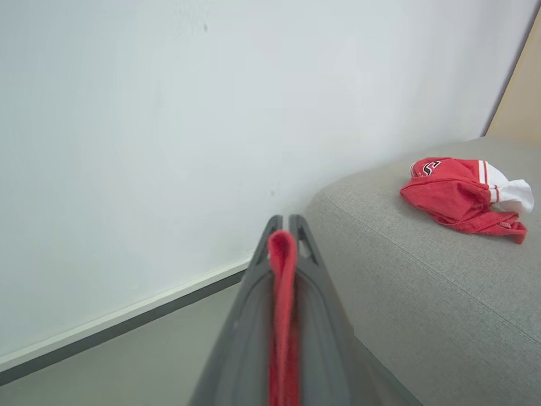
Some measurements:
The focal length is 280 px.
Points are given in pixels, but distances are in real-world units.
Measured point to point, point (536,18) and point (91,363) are 179 cm apart.
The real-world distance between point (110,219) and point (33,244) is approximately 11 cm.
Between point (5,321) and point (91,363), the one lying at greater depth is point (91,363).
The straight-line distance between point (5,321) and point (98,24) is 49 cm.
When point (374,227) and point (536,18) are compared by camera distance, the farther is point (536,18).
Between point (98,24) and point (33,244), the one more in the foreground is point (98,24).
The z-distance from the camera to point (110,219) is 47 cm.
